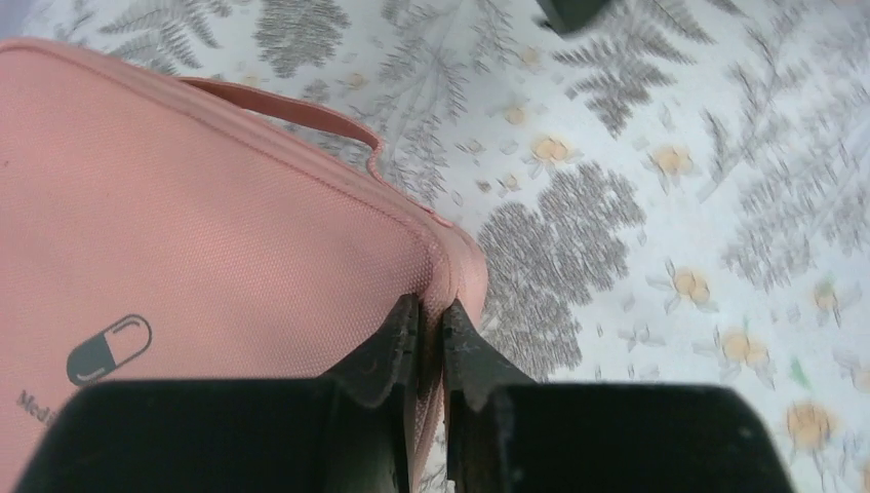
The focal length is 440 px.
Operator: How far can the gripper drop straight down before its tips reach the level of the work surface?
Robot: 8.9 cm
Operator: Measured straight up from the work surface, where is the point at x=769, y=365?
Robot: 0.0 cm
